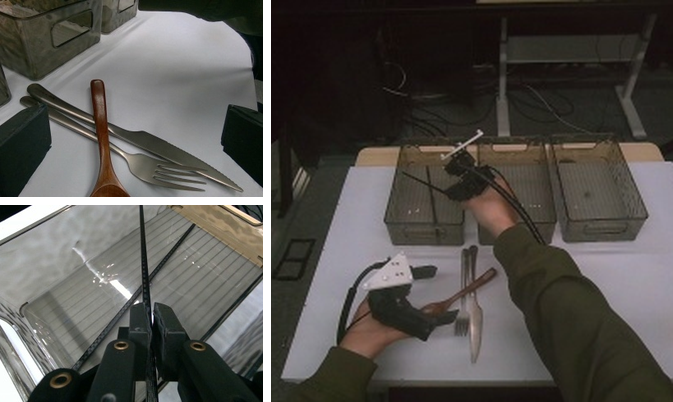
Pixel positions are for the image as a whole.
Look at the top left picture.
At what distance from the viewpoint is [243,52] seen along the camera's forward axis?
15.11 inches

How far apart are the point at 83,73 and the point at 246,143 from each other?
0.212 m

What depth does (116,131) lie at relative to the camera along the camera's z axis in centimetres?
17.8

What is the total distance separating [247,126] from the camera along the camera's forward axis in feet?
0.234

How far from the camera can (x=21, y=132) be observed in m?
0.064

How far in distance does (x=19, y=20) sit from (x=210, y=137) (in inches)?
9.11

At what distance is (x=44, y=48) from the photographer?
0.666ft

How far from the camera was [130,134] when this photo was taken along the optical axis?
179mm

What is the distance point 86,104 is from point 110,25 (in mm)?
197

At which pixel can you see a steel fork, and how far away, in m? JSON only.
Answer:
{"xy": [139, 163], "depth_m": 0.160}

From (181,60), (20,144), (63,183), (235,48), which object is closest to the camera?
(20,144)

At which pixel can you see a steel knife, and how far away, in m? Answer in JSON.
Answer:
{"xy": [143, 139], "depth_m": 0.179}

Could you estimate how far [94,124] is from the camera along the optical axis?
0.180 meters

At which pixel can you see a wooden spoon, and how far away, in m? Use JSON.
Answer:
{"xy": [99, 123], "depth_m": 0.170}

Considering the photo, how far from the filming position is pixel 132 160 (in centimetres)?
16.2

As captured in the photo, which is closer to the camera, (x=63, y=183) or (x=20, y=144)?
(x=20, y=144)

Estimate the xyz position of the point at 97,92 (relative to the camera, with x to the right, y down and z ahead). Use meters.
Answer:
(-0.038, -0.007, 0.196)

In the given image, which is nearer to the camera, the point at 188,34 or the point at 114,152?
the point at 114,152

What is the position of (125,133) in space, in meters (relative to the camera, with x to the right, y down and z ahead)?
(-0.007, 0.035, 0.180)

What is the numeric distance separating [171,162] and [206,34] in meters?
0.358
